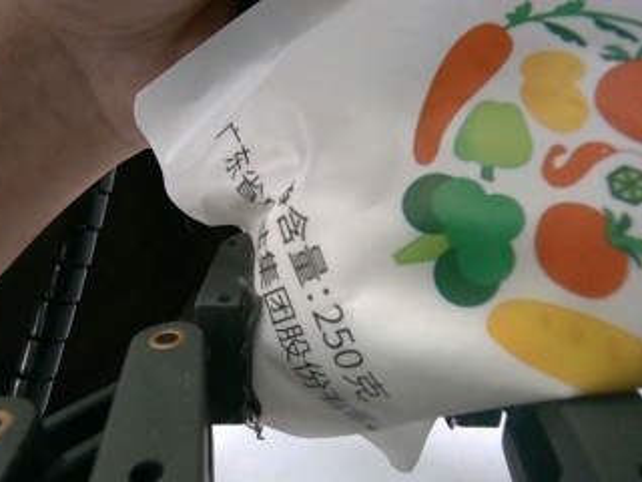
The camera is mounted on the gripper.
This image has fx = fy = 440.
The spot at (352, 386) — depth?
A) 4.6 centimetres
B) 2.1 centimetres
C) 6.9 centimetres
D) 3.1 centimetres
C) 6.9 centimetres
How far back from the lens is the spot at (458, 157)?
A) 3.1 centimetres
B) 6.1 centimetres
B) 6.1 centimetres
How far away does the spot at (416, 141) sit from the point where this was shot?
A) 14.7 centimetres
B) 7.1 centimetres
B) 7.1 centimetres
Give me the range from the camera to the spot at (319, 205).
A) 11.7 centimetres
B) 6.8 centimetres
B) 6.8 centimetres
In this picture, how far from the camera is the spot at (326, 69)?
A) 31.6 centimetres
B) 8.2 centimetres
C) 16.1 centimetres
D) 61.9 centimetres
B) 8.2 centimetres
